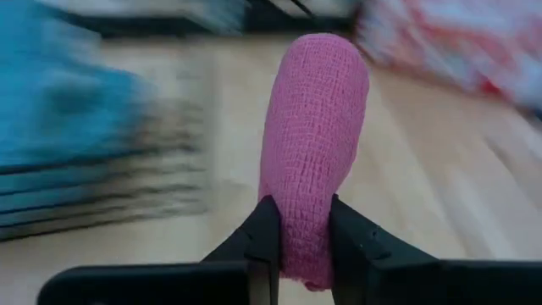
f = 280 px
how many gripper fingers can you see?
there are two gripper fingers in view.
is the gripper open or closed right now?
closed on a pink cloth item
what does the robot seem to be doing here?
it seems to be picking up or moving a piece of pink fabric, maybe to tidy up or sort cloth items.
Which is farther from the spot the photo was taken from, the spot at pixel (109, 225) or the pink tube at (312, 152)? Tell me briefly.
The farther one is the spot at pixel (109, 225).
